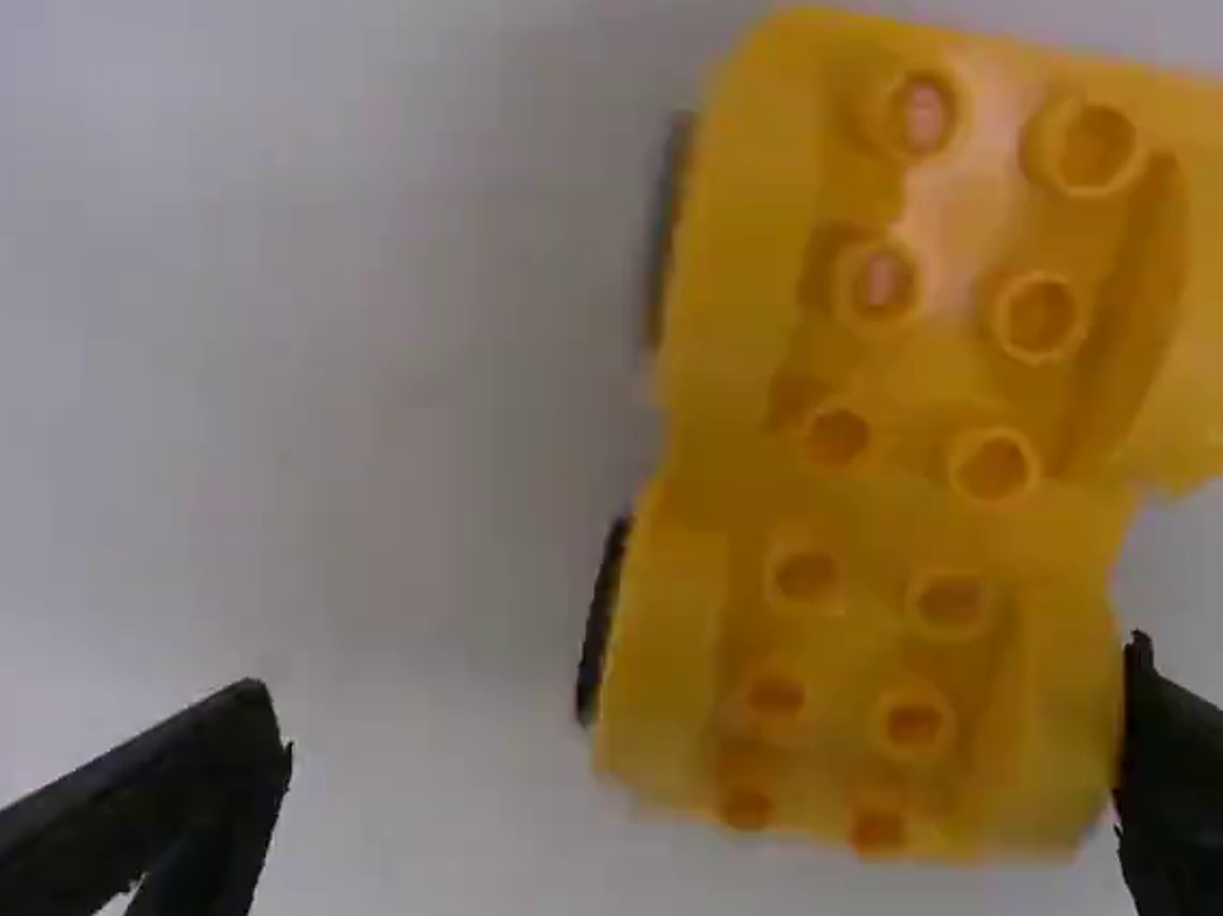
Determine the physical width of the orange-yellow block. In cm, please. 4.9 centimeters.
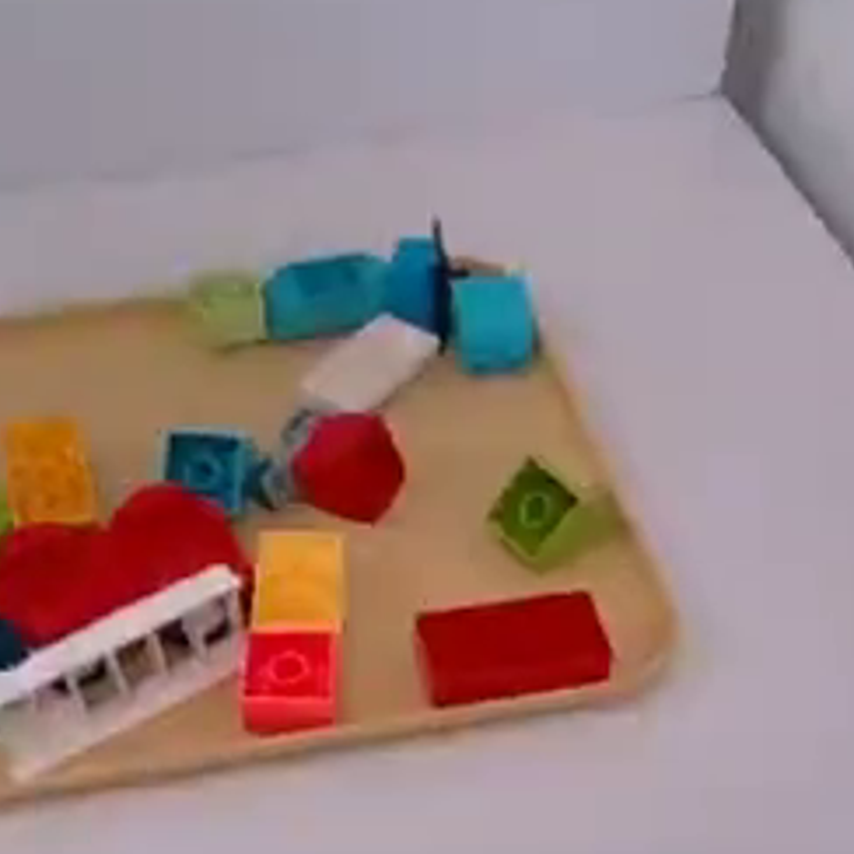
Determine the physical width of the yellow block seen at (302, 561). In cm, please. 3.2 centimeters.
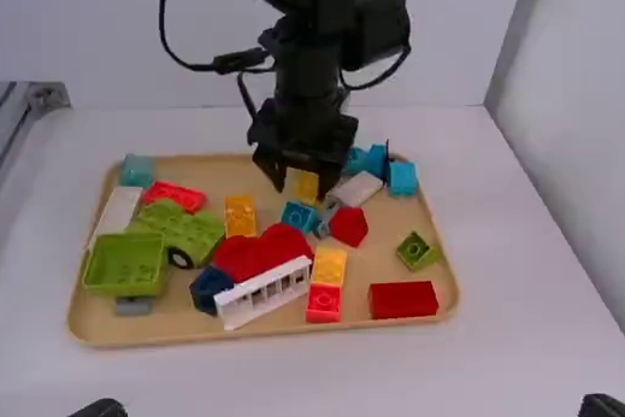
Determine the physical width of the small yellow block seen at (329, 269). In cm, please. 3.1 centimeters.
